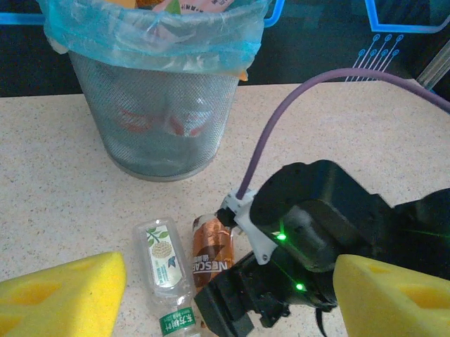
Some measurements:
Relative to the gripper, is the green-label bottle at column 165, row 269 on the left? Write 1 for yes and 0 for no.
1

Would the gripper still be short of the green-label bottle at column 165, row 269 after advancing 0.07 metres in the direction it points? Write 1 for yes and 0 for no.
1

Am I supposed to move up or down in my camera frame to point at the green-label bottle at column 165, row 269?
down

